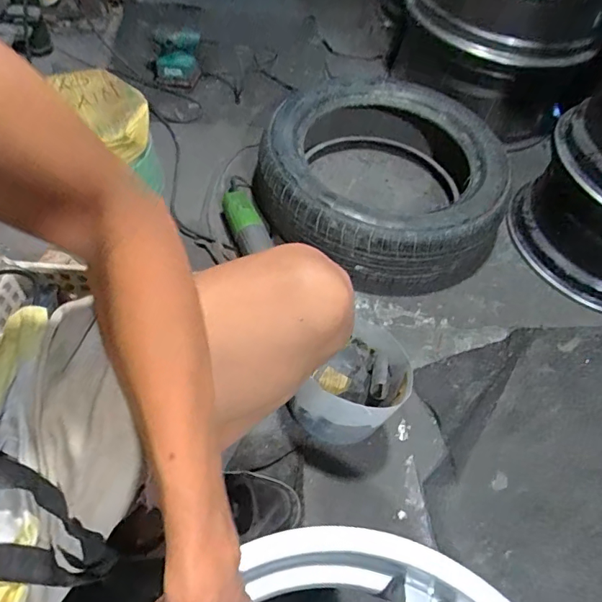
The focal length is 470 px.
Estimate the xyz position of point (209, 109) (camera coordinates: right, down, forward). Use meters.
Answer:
(-0.264, -0.553, 1.373)

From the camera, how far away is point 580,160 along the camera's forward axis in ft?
2.899

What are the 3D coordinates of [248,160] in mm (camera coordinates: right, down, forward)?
(-127, -335, 1135)

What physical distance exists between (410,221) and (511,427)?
1.285 ft

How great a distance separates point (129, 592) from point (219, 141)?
980 mm

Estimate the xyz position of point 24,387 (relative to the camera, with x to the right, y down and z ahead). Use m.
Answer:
(-0.212, 0.066, 0.364)

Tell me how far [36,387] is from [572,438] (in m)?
0.815

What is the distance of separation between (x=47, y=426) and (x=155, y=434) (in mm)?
127

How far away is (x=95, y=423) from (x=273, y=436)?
39.9 centimetres

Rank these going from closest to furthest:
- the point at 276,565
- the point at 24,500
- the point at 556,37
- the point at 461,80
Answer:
the point at 24,500 → the point at 276,565 → the point at 556,37 → the point at 461,80

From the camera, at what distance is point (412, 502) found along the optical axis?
2.297 feet

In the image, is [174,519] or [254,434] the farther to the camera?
[254,434]

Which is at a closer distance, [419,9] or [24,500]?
[24,500]

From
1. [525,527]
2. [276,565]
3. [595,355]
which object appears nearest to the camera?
[276,565]

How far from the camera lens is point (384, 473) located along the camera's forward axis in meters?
0.722

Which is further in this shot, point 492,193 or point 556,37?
point 556,37

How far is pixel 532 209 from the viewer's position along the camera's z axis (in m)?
1.033

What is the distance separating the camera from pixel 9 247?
2.977 ft

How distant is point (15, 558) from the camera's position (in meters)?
0.323

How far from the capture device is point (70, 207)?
25.9cm

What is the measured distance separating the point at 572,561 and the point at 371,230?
580 millimetres

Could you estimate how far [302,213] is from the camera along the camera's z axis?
0.881 metres

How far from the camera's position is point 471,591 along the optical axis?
42.7cm
